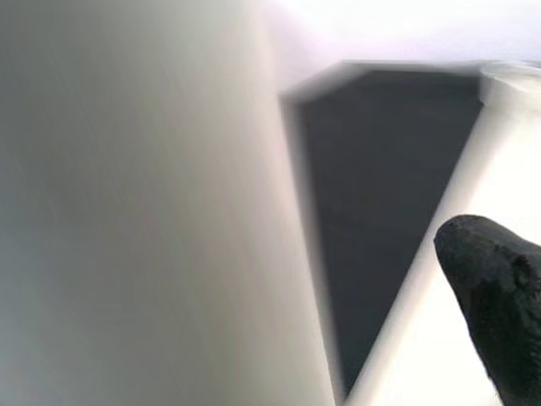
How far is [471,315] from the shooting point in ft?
0.269

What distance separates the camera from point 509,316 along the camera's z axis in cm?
6.8

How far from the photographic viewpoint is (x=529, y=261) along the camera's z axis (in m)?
0.069

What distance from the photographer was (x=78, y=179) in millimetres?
122

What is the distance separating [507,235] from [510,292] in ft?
0.047

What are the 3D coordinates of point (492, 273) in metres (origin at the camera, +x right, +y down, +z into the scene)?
(0.044, 0.014, 0.075)

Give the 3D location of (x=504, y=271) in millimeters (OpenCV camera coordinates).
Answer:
(44, 13, 72)

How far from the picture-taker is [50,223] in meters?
0.125

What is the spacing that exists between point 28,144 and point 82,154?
0.014m

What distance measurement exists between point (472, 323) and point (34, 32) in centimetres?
13.3

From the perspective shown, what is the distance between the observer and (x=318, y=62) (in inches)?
33.45

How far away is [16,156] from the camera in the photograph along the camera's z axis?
0.377 feet

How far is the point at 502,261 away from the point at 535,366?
19mm

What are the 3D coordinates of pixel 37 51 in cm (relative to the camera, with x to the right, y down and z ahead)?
(-6.4, -4.2, 10.8)

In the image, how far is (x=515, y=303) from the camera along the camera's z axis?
0.222 feet

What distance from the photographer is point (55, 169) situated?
119mm
